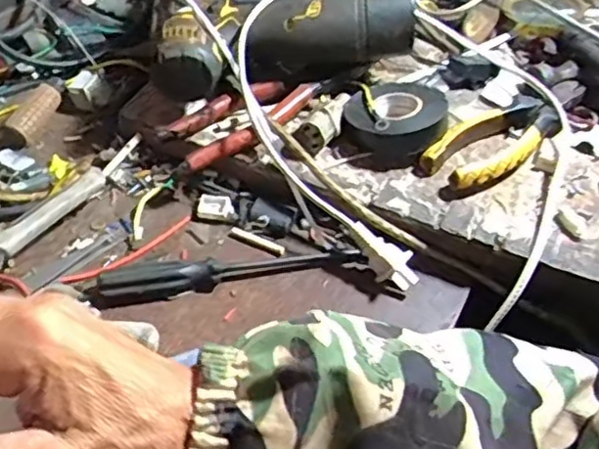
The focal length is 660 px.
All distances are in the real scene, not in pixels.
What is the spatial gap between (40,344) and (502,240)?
0.300 metres

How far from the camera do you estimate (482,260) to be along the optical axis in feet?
1.450

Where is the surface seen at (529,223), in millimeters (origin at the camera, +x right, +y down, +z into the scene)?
(154, -1, 445)

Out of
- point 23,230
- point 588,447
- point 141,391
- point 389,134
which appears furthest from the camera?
point 389,134

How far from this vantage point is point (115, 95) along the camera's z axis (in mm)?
566

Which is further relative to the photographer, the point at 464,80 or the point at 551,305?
the point at 464,80

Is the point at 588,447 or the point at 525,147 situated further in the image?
the point at 525,147

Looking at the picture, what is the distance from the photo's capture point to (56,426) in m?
0.245

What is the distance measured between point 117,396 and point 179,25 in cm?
30.3

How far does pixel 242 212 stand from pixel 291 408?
225mm

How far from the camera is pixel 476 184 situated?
1.503 feet

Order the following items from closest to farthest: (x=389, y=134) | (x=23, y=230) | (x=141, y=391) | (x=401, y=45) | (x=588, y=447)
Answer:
1. (x=141, y=391)
2. (x=588, y=447)
3. (x=23, y=230)
4. (x=389, y=134)
5. (x=401, y=45)

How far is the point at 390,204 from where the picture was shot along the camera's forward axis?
45.2 cm

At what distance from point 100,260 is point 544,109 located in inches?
13.59

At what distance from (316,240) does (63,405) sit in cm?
25.0

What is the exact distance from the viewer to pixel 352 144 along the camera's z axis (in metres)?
0.485

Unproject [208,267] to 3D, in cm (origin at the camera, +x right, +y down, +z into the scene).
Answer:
(-5.8, 2.8, 42.1)

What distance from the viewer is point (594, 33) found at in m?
0.576

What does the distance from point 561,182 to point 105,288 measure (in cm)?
32.4

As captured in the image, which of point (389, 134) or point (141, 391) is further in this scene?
point (389, 134)

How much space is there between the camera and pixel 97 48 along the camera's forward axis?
1.932ft

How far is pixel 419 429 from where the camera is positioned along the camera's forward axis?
29.3 centimetres

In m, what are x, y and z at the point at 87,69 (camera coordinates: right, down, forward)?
(-0.178, -0.130, 0.554)
